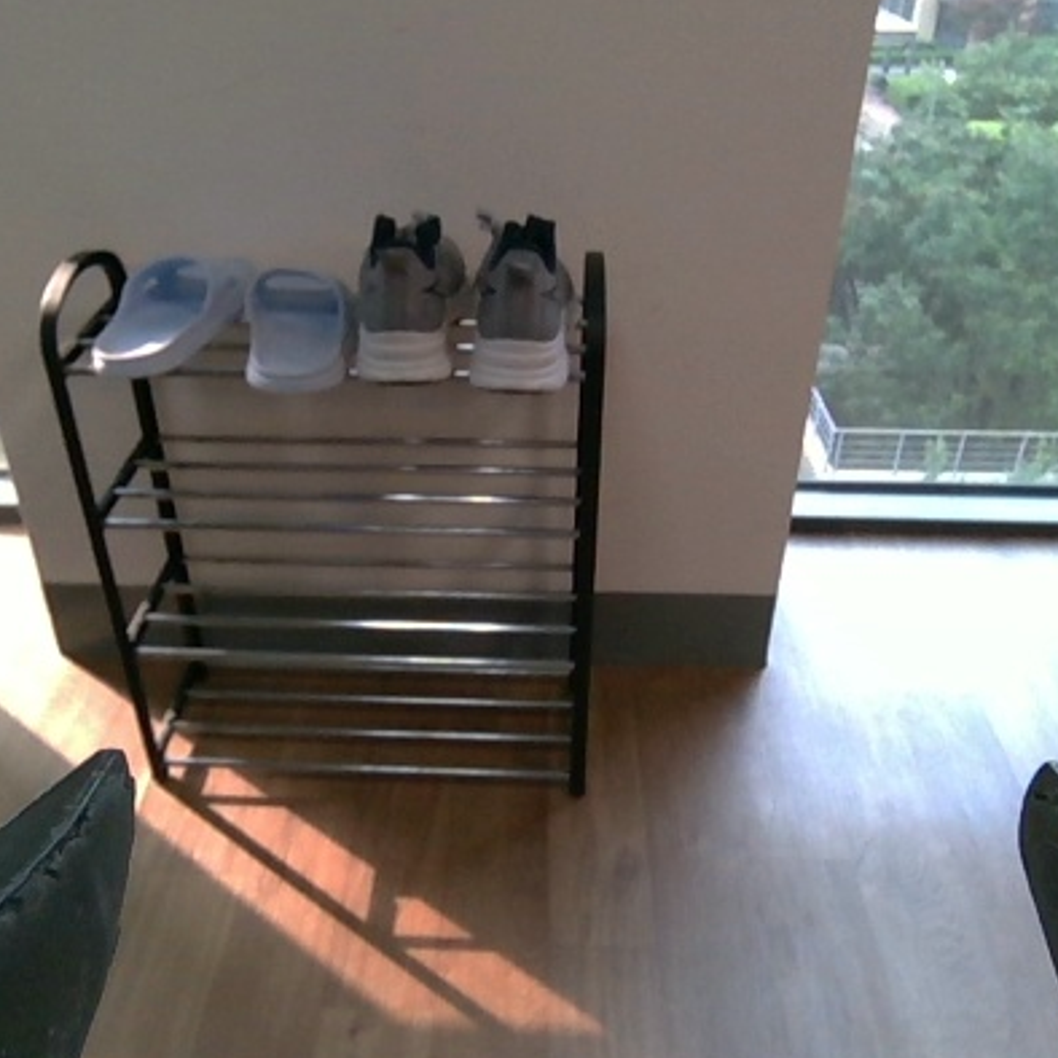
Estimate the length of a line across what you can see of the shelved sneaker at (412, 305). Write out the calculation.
True size ~ 14.2 cm
Endpoints: (412, 221), (412, 382)
Size in the image = 382 - 221 = 161 px
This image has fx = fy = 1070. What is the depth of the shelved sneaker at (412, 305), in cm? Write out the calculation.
Depth = focal length * true size / size in the image = 1070 * 14.2 / 161 = 94.4 cm
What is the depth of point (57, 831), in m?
0.09
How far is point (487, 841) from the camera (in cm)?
107.6
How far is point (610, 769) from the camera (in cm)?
116.6
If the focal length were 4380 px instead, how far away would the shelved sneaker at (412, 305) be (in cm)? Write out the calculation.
Depth = focal length * true size / size in the image = 4380 * 14.2 / 161 = 386.3 cm
